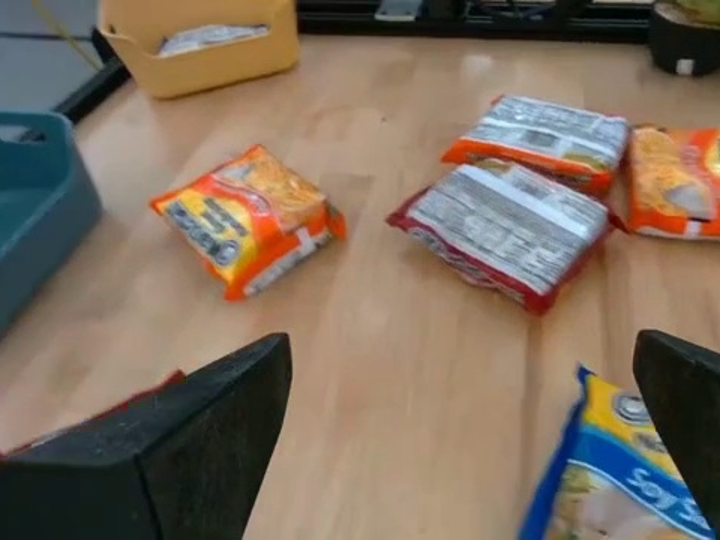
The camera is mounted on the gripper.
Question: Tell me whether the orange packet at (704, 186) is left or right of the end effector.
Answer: Right.

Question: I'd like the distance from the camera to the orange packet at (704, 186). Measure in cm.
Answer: Roughly 35.4cm.

